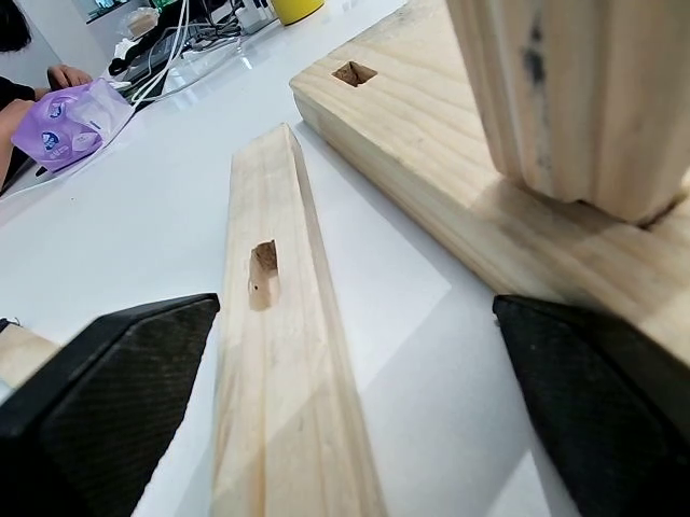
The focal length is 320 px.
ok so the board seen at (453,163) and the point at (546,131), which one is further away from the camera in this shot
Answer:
the board seen at (453,163)
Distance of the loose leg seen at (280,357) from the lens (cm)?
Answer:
9.2 cm
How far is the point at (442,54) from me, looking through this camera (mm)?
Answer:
137 mm
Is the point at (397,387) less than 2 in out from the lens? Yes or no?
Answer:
no
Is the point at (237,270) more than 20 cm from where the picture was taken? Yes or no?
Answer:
no
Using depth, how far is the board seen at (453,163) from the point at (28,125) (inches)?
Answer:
23.2 in
